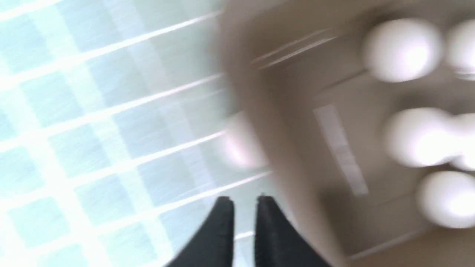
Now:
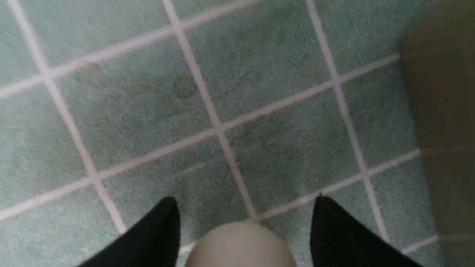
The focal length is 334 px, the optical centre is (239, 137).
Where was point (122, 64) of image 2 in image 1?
[187, 33]
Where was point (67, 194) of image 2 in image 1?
[152, 101]
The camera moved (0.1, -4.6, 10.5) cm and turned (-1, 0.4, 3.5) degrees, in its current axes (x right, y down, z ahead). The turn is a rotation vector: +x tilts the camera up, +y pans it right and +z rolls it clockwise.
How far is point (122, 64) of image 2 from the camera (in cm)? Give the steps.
In image 1: (187, 33)
Lens distortion: small
With the camera's turn undone = (187, 33) rotated by (1, -0.4, -3.5) degrees = (178, 30)
Disparity in x = 178 - 122 = 56 px
Pixels from centre = 178 - 239 = -61 px
Depth = (focal length * move right - pixels from centre * move ahead) / disparity = (334 * 0.1 - (-61) * 10.5) / 56 = (33.4 - (-640.5)) / 56 = 673.9 / 56 = 12.0 cm
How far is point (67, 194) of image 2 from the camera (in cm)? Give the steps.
In image 1: (152, 101)
Lens distortion: small
With the camera's turn undone = (152, 101) rotated by (1, -0.4, -3.5) degrees = (147, 100)
Disparity in y = 100 - 194 = -94 px
Pixels from centre = 100 - 137 = -37 px
Depth = (focal length * move down - pixels from centre * move ahead) / disparity = (334 * (-4.6) - (-37) * 10.5) / (-94) = (-1536.4 - (-388.5)) / (-94) = -1147.9 / (-94) = 12.2 cm
